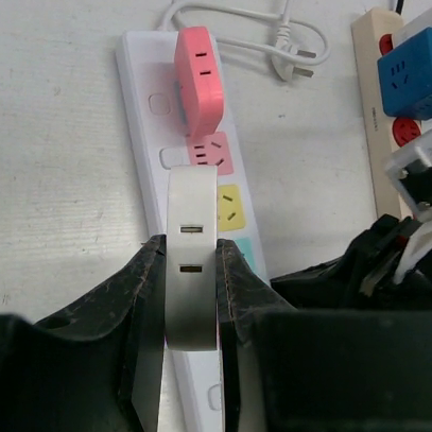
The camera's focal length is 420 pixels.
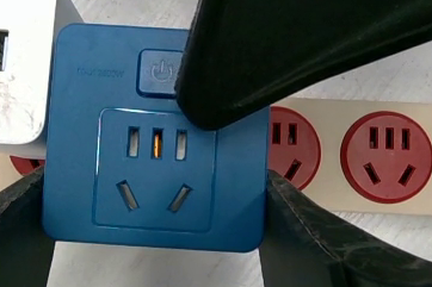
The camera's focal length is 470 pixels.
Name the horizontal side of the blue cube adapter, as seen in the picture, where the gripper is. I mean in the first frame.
left
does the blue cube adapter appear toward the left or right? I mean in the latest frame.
left
